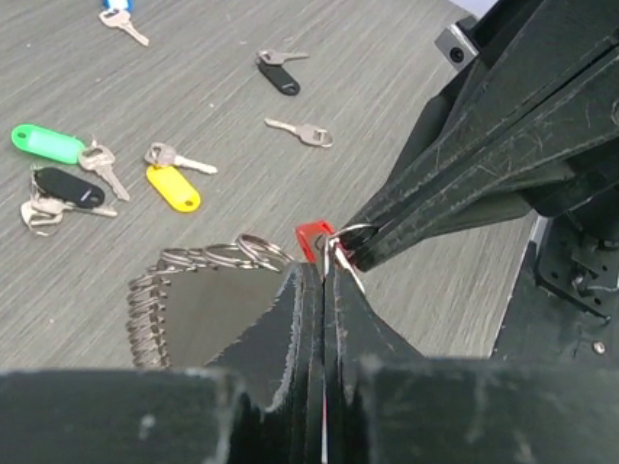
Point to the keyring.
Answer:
(174, 258)

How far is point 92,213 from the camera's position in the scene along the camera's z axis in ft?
1.264

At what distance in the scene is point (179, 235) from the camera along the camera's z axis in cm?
39.4

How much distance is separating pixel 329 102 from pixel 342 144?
0.052 m

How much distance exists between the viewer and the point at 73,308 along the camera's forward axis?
0.346 metres

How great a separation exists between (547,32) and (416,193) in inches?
2.08

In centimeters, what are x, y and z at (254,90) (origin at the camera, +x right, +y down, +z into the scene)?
(-4.8, -12.4, 49.8)

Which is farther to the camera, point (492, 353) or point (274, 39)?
point (274, 39)

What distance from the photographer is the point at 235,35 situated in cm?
53.5

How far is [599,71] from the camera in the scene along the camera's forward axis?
137 millimetres

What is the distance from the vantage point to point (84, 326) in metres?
0.342

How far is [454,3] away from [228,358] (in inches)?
27.79

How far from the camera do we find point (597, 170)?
17.8cm

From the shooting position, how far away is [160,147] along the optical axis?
42.9 cm

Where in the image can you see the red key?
[315,237]

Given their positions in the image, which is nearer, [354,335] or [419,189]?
[354,335]

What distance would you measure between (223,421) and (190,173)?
406mm

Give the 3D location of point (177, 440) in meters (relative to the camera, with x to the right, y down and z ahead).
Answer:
(-0.007, 0.012, 0.033)

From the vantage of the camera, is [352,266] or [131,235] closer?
[352,266]
